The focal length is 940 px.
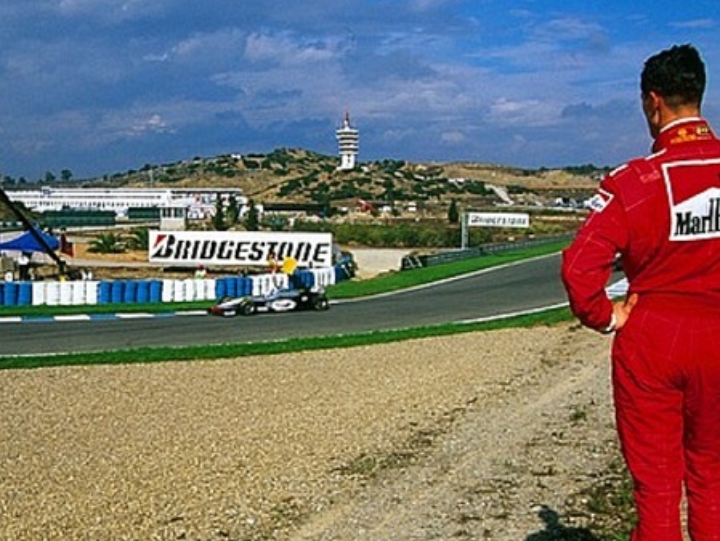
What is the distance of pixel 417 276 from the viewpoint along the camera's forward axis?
4540 cm

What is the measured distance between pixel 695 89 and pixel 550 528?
3.80 m

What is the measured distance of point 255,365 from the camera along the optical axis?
58.2 ft

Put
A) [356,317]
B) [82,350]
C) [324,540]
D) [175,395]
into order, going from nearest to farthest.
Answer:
[324,540] → [175,395] → [82,350] → [356,317]

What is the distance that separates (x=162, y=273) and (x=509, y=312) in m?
22.2

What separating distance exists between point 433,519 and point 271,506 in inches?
63.3

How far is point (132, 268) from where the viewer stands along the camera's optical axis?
155 ft

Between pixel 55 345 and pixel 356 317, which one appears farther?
pixel 356 317

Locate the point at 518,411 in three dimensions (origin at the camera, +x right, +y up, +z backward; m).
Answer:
(1.95, -1.74, -11.56)

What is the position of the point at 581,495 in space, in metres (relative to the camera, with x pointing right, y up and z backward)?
(1.74, -1.76, -7.35)

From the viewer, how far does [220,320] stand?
93.1 feet

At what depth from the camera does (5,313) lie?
31.2m

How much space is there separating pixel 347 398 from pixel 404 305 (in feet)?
61.9

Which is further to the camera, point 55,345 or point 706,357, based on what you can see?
point 55,345

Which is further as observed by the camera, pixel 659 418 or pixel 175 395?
pixel 175 395

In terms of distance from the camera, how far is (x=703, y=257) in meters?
3.63

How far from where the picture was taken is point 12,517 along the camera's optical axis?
7929 millimetres

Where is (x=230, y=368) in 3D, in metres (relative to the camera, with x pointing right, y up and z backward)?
(-2.42, -1.82, -17.42)

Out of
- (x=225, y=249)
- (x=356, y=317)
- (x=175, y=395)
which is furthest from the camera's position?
(x=225, y=249)

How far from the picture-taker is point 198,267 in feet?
144

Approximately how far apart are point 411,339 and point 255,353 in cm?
389

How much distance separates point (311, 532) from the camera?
7.17 meters

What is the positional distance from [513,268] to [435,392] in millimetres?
37058
